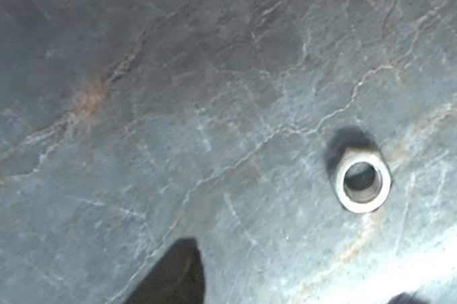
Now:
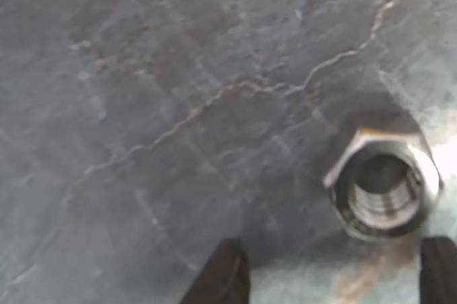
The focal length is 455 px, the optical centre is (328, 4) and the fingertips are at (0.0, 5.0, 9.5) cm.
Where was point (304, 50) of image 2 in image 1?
[317, 109]
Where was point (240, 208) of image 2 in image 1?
[282, 203]
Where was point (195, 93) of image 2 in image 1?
[259, 135]
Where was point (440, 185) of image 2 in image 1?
[392, 185]
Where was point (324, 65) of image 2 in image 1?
[327, 117]
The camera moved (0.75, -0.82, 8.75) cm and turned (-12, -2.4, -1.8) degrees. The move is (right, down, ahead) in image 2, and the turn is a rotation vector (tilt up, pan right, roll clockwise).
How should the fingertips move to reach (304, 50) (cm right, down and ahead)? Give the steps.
In image 1: (317, 109)
Lens distortion: small, but non-square pixels can throw off triangulation
Depth ≈ 9.3 cm
Right of the camera = (x - centre x) · depth / focal length = (304 - 328) · 9.3 / 455 = -0.5 cm
Down from the camera = (y - centre y) · depth / focal length = (50 - 4) · 9.3 / 455 = 0.9 cm
From the fingertips = (right, down, depth) - fingertips = (-0.5, 0.9, 9.3) - (0.0, 5.0, 9.5) = (-0.5, -4.1, -0.2) cm
Between the fingers? no
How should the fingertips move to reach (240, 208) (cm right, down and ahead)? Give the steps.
In image 1: (282, 203)
Lens distortion: small
With the camera's turn undone = (282, 203) rotated by (12, 2.4, 1.8) degrees = (299, 96)
Shift in y = 96 - 208 = -112 px
Pixels from centre = 96 - 4 = 92 px
Depth = (focal length · move down - pixels from centre · move ahead) / shift = (455 · (-0.82) - 92 · 8.75) / (-112) = (-373.1 - 805) / (-112) = -1178.1 / (-112) = 10.5 cm
Right of the camera ≈ -2.0 cm
Down from the camera ≈ 4.4 cm
From the fingertips = (right, down, depth) - fingertips = (-2.0, 4.4, 10.5) - (0.0, 5.0, 9.5) = (-2.0, -0.6, 1.0) cm
Between the fingers? maybe
